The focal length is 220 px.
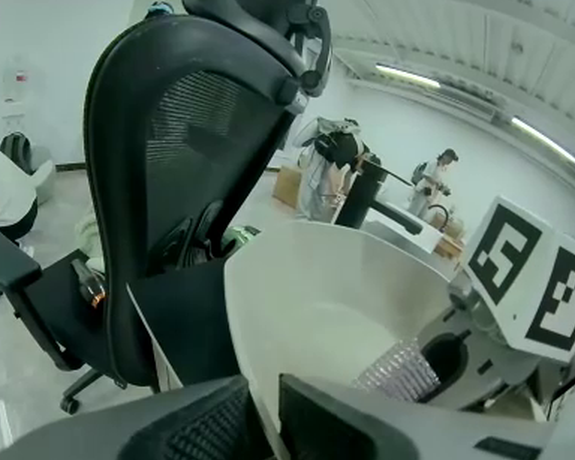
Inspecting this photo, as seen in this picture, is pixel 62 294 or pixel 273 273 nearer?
pixel 273 273

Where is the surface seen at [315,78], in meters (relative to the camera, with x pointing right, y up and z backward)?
(0.039, 0.202, -0.280)

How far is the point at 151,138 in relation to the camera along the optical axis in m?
0.16

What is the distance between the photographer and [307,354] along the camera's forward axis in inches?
8.14

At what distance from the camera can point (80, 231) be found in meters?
0.56

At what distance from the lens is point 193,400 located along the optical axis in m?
0.06

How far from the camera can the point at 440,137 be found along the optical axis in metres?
4.11

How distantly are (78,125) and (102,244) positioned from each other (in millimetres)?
3088

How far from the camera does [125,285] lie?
0.730ft

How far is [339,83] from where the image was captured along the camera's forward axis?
475.2 centimetres

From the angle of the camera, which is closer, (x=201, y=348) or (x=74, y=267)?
(x=201, y=348)

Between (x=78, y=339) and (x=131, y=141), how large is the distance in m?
0.52

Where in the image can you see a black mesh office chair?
(213, 111)

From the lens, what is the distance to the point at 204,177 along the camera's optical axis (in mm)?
349

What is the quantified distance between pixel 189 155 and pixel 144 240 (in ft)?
0.37

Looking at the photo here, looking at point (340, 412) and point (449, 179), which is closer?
point (340, 412)

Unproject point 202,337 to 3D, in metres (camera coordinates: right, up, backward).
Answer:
(-0.080, -0.101, -0.188)

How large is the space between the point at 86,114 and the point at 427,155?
17.585 feet
